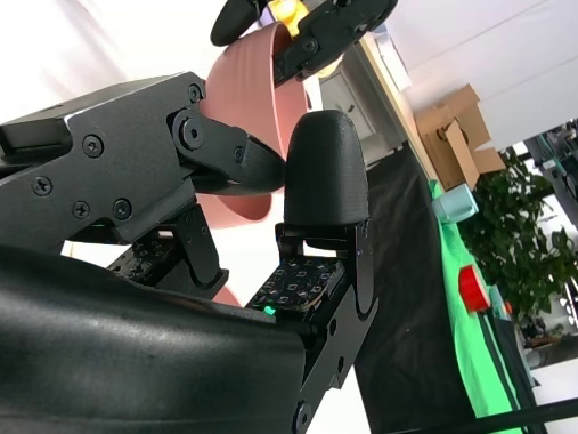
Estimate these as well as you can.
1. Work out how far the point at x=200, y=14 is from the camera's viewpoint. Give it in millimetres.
It's about 558 mm away.
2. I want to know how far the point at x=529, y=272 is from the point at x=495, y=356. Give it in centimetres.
roughly 259.6 cm
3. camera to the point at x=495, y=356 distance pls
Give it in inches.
Maybe 38.0 in.
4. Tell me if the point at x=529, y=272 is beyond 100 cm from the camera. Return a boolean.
true
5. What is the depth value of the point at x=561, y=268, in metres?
Roughly 3.153 m.
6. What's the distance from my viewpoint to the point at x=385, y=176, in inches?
Roughly 44.3 in.
